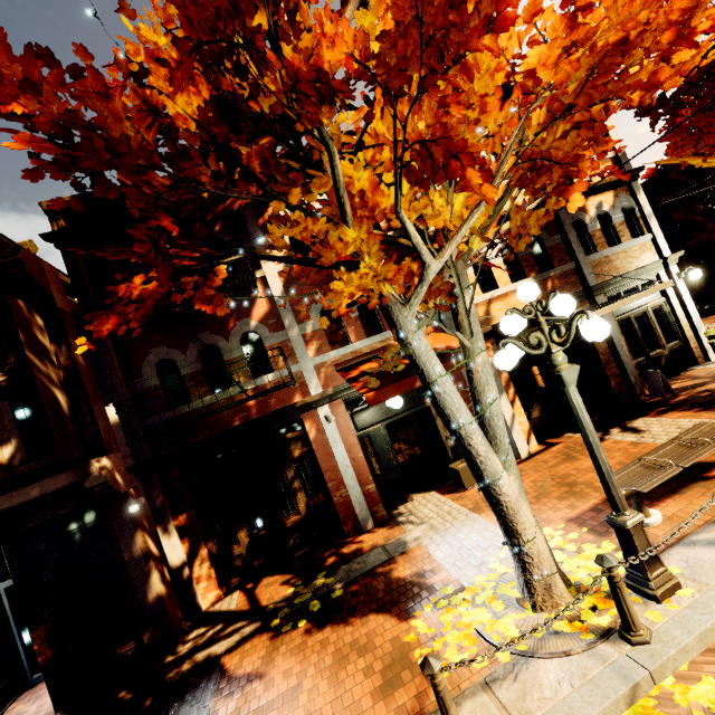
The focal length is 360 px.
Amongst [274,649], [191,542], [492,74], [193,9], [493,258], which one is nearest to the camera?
[193,9]

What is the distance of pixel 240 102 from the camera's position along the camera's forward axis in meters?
3.01

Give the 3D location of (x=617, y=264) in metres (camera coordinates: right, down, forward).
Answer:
(7.69, -2.76, 10.58)

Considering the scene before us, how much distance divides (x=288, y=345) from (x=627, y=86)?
23.8 feet

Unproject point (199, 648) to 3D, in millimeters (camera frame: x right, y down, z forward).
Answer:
(-2760, 5082, 6242)

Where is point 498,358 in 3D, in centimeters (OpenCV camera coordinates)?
(156, 1, 394)

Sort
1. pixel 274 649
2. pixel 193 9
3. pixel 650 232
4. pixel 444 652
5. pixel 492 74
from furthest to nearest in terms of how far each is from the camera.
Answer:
pixel 650 232 > pixel 274 649 > pixel 444 652 > pixel 492 74 > pixel 193 9

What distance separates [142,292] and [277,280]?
4.49m

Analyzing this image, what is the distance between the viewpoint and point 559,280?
33.4 ft

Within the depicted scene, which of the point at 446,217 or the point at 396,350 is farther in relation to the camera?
the point at 396,350

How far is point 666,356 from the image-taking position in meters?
10.7

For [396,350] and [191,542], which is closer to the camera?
[396,350]

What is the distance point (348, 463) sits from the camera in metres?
8.53

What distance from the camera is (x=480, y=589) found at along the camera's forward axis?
16.4ft

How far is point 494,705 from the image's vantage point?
341 centimetres

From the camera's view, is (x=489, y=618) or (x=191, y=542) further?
(x=191, y=542)

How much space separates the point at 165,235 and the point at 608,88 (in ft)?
13.1

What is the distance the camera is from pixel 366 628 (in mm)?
5160

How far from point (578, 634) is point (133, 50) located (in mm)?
7197

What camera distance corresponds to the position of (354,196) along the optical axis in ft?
11.5

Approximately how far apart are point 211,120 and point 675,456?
7340 mm

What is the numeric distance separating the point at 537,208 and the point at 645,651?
10229 mm

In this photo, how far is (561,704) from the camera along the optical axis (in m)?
3.19
